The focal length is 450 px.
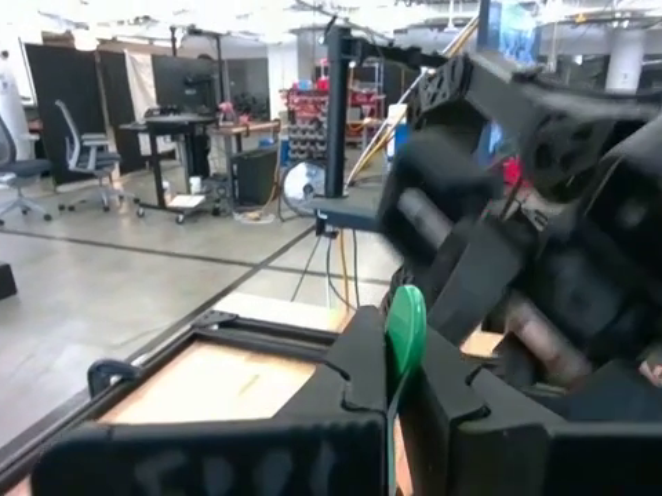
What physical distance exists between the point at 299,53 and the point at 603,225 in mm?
5398

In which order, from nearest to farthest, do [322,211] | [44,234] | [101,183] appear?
1. [322,211]
2. [44,234]
3. [101,183]

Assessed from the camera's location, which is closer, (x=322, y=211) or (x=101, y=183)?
(x=322, y=211)

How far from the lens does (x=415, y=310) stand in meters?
0.086

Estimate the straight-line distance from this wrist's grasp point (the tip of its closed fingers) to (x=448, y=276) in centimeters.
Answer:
6.6

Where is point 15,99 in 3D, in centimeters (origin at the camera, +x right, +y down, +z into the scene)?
(-334.7, -157.7, 488.4)

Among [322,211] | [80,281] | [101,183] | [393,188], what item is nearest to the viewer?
[393,188]

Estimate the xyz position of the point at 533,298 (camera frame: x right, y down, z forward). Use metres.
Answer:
(0.078, 0.019, 0.168)

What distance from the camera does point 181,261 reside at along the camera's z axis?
352.6 centimetres

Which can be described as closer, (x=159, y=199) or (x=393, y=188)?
(x=393, y=188)

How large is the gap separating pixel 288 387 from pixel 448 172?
0.531m

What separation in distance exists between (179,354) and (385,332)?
0.709 meters

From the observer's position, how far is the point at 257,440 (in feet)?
0.117

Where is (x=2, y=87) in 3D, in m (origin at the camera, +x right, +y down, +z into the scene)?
(-3.424, -1.675, 4.795)

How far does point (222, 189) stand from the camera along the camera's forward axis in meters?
4.785

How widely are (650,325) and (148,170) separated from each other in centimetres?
588.3

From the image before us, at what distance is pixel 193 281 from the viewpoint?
10.364 feet

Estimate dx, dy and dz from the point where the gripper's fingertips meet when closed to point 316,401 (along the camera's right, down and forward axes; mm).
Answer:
(-18, 2, -45)

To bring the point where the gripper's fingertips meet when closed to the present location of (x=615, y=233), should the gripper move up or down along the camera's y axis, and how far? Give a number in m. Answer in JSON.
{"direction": "up", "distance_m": 0.025}

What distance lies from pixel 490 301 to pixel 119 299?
3098 millimetres

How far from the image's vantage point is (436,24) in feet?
15.687

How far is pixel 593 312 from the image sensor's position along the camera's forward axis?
151 millimetres

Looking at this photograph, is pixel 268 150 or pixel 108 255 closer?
pixel 108 255

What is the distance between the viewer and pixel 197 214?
4.708 m

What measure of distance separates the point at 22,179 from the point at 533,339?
224.40 inches

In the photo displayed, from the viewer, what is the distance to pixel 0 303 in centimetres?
288.9

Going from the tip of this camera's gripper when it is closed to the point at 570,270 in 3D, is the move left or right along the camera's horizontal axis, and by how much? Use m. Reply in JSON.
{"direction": "right", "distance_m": 0.072}
